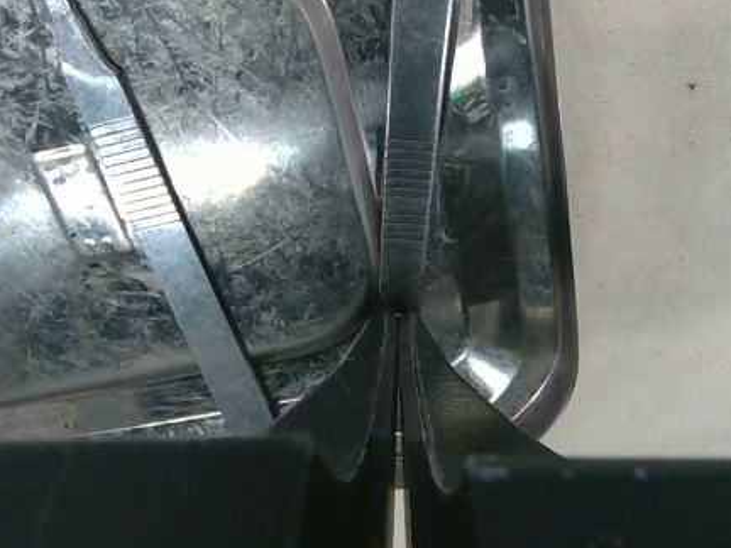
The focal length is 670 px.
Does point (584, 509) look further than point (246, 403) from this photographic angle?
No

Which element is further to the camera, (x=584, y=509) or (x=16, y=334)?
(x=16, y=334)

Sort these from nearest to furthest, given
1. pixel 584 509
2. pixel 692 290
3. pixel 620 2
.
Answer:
pixel 584 509 < pixel 620 2 < pixel 692 290

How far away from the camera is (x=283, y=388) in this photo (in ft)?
0.515

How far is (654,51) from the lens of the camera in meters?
0.115

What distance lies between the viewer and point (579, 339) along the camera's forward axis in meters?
0.149

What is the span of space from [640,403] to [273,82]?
11.3 centimetres

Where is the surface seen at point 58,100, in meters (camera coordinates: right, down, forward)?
(-0.056, -0.032, 0.123)

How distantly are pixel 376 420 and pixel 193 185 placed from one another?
0.067 meters

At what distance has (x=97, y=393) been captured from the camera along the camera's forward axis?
159mm

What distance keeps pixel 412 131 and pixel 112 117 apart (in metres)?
0.055

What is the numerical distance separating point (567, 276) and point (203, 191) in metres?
0.076

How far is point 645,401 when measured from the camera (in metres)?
0.158

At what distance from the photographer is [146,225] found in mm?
136

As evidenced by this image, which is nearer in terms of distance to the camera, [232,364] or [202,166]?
[202,166]

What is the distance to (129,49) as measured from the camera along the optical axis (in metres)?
0.118

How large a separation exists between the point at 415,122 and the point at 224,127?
0.036 meters

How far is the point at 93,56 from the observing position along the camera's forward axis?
4.66 inches

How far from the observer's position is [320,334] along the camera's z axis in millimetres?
149

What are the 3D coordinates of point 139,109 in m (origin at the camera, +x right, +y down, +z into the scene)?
(-0.041, -0.030, 0.123)

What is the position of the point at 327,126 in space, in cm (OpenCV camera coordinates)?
(-0.7, -2.8, 12.4)

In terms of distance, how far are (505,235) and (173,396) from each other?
0.085 m

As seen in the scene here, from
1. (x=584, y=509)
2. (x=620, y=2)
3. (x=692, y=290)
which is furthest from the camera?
(x=692, y=290)
